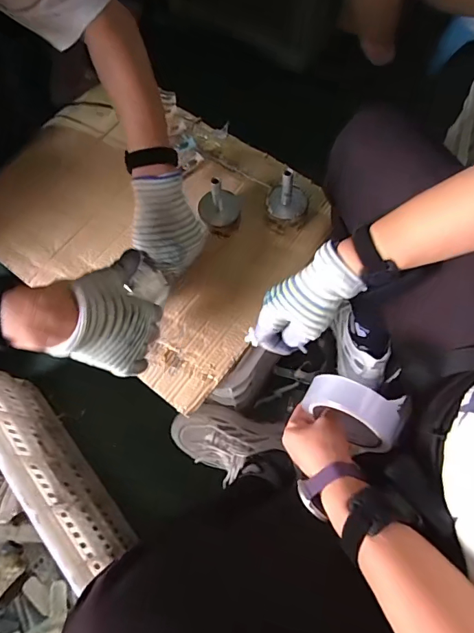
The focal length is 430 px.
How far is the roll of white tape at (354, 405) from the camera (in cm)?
48.3
